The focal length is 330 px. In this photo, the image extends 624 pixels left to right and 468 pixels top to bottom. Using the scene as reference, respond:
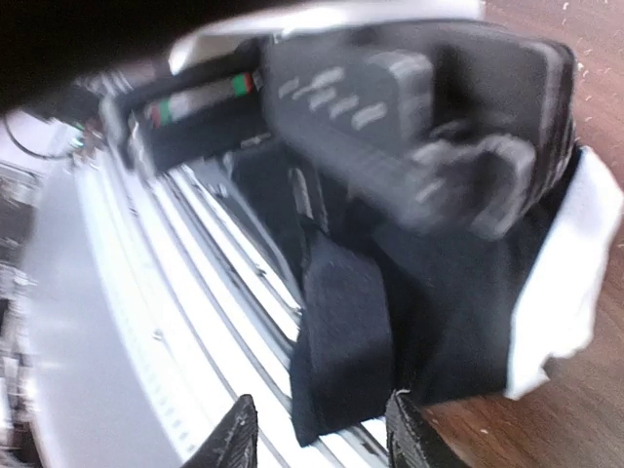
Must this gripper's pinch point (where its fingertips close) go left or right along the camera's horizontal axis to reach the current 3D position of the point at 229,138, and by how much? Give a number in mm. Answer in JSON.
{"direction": "left", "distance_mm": 26}

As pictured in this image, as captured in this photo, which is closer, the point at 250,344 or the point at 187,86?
the point at 187,86

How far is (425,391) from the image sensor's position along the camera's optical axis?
0.129m

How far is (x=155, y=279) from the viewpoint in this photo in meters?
0.247

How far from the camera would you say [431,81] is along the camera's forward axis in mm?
30

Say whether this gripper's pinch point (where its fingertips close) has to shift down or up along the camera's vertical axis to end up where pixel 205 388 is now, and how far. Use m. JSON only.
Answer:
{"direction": "down", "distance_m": 0.051}

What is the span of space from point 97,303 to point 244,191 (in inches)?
11.86

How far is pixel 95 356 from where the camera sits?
28.2 centimetres

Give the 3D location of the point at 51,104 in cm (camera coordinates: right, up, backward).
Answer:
(-37.9, 18.1, -34.3)

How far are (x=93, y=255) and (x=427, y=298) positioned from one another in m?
0.354

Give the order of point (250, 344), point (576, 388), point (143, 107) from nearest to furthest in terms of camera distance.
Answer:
1. point (143, 107)
2. point (576, 388)
3. point (250, 344)

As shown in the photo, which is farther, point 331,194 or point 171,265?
point 171,265

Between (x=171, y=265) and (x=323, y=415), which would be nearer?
(x=323, y=415)

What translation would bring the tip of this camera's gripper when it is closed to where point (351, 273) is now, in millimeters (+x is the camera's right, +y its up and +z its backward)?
(11, 39, -29)

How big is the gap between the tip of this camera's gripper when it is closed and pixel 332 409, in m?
0.021

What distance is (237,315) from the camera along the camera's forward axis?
0.200 meters

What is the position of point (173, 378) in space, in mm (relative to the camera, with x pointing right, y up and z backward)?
(-106, -109, -213)

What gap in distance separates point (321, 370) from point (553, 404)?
0.105 meters

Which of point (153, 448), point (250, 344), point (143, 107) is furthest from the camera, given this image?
point (153, 448)

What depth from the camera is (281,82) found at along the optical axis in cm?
5.2

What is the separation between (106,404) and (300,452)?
23.3 centimetres

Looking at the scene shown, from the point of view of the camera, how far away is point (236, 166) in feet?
0.298

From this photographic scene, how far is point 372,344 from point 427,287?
0.037 meters

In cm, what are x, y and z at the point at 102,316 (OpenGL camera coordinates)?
(-21.9, -8.7, -28.4)

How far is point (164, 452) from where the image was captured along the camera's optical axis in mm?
205

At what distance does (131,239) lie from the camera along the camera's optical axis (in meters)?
0.279

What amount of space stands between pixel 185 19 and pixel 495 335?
0.165 meters
